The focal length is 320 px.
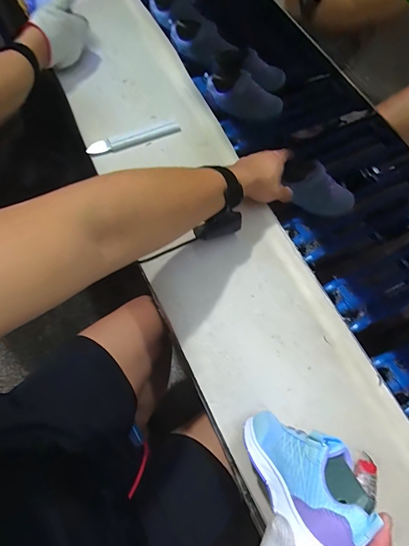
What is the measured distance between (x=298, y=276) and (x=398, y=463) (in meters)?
0.27

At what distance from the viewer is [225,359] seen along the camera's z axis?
0.45m

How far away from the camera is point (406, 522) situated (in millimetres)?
382

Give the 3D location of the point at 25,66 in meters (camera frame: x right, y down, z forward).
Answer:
(-0.303, -0.348, 0.545)

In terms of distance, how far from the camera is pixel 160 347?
70.4cm

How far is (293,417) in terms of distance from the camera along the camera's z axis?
42.4cm

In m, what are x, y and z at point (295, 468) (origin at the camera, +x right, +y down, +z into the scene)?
(0.087, 0.188, 0.310)

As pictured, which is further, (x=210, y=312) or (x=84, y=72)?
(x=84, y=72)

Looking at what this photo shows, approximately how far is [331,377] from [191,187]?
0.32 m

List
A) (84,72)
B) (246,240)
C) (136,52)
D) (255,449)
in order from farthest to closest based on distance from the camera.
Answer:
(136,52) > (84,72) > (246,240) > (255,449)

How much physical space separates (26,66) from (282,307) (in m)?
0.58

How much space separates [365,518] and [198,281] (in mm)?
331

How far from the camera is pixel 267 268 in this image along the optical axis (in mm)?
505

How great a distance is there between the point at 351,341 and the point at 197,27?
71.9cm

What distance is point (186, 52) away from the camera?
2.473 feet

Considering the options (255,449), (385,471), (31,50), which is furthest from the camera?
(31,50)

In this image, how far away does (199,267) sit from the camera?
503 millimetres

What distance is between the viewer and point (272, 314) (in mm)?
479

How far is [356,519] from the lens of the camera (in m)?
0.26

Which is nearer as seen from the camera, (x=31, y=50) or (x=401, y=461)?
(x=401, y=461)

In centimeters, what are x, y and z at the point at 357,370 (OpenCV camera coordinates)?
(21.2, 13.5, 44.7)

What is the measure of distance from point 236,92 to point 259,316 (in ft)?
1.55

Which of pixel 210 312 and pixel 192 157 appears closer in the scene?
pixel 210 312
